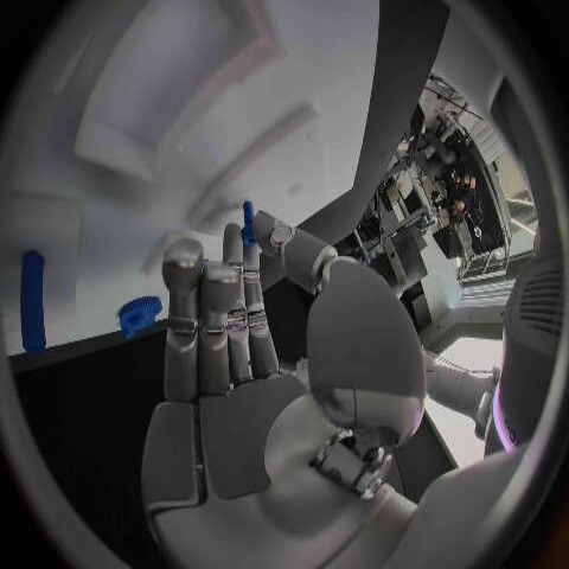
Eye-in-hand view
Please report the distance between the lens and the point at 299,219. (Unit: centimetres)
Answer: Maybe 22.5 centimetres.
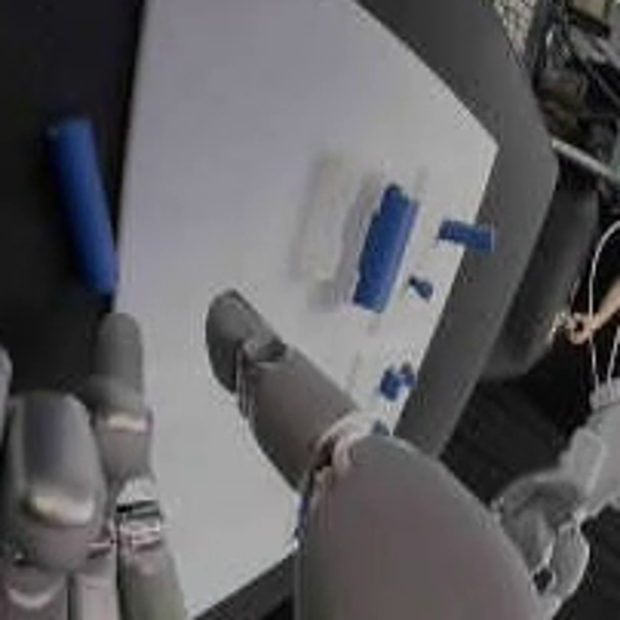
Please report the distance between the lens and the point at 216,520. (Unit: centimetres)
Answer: Maybe 27.6 centimetres.
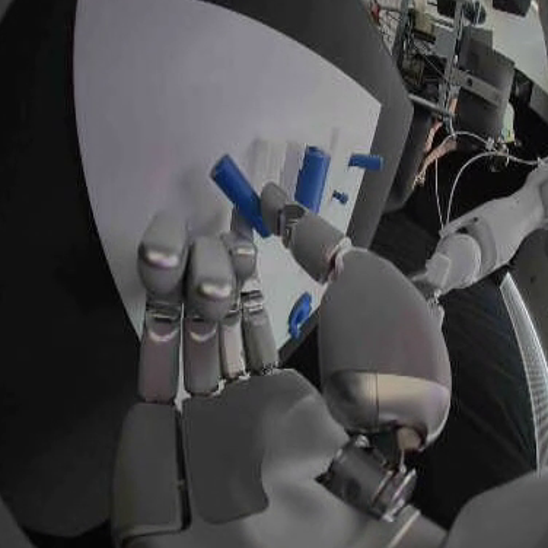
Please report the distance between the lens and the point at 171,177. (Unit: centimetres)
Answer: Maybe 10.1 centimetres.
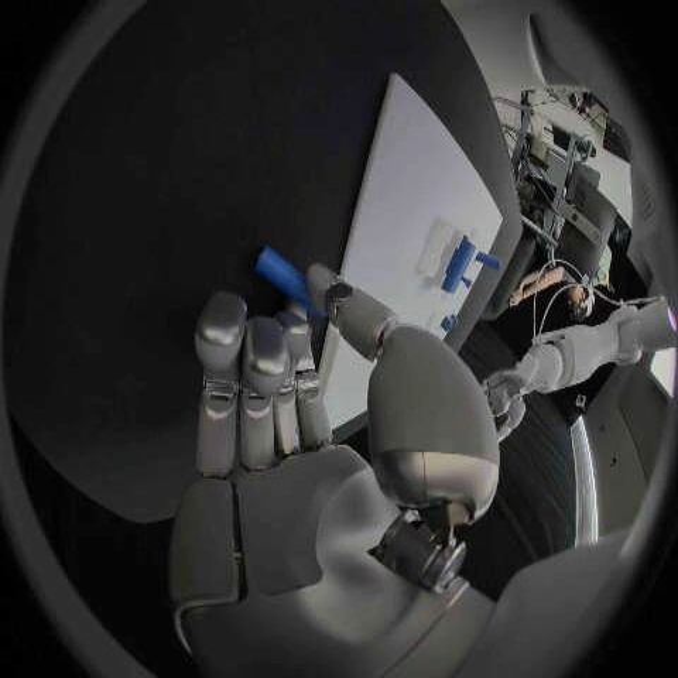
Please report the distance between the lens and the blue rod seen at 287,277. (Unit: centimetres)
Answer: Maybe 11.6 centimetres.
